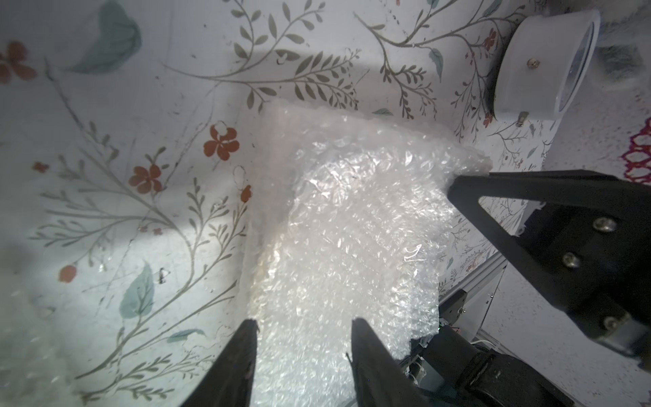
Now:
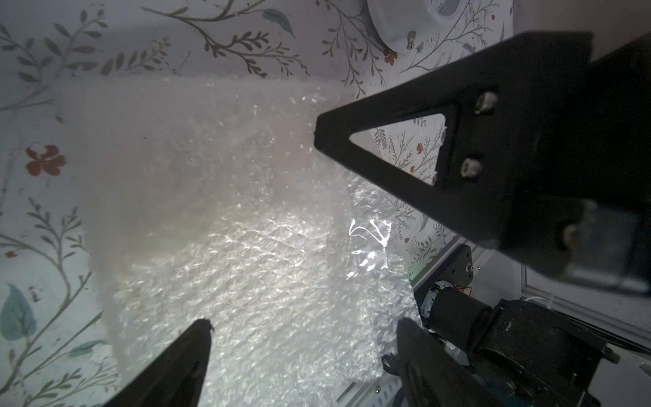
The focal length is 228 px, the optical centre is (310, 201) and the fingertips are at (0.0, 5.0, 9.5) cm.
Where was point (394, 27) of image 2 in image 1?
[512, 102]
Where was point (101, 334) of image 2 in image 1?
[201, 324]
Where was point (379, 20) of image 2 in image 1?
[503, 91]
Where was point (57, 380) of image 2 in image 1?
[148, 363]
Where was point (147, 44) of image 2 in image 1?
[342, 51]
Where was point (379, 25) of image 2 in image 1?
[501, 95]
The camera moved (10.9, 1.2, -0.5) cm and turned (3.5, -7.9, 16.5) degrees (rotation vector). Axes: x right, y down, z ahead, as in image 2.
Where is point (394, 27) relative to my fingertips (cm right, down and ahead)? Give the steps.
Same point in image 1: (512, 102)
Lens distortion: small
Corrected for the turn = (512, 102) rotated by (-3.5, 7.9, -16.5) degrees = (526, 43)
Disparity in x = 526 − 394 = 132 px
Pixels from centre = 526 − 310 = 216 px
Depth = (focal length × move right − pixels from centre × move ahead) / disparity = (228 × 10.9 − 216 × (-0.5)) / 132 = (2485.2 − (-108)) / 132 = 2593.2 / 132 = 19.6 cm
Right of the camera ≈ 7.4 cm
Down from the camera ≈ -14.1 cm
Offset = (right, down, depth) − fingertips = (7.4, -14.1, 19.6) − (0.0, 5.0, 9.5) = (7.4, -19.1, 10.1) cm
Between the fingers? no
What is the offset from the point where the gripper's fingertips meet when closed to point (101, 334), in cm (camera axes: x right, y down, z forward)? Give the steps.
Same point in image 1: (201, 324)
Lens distortion: small
Corrected for the turn = (201, 324) rotated by (-3.5, 7.9, -16.5) degrees = (274, 358)
Disparity in x = 274 − 101 = 173 px
Pixels from centre = 274 − 310 = -36 px
Depth = (focal length × move right − pixels from centre × move ahead) / disparity = (228 × 10.9 − (-36) × (-0.5)) / 173 = (2485.2 − 18) / 173 = 2467.2 / 173 = 14.3 cm
Right of the camera ≈ -13.1 cm
Down from the camera ≈ 7.9 cm
Offset = (right, down, depth) − fingertips = (-13.1, 7.9, 14.3) − (0.0, 5.0, 9.5) = (-13.1, 2.9, 4.8) cm
Between the fingers? no
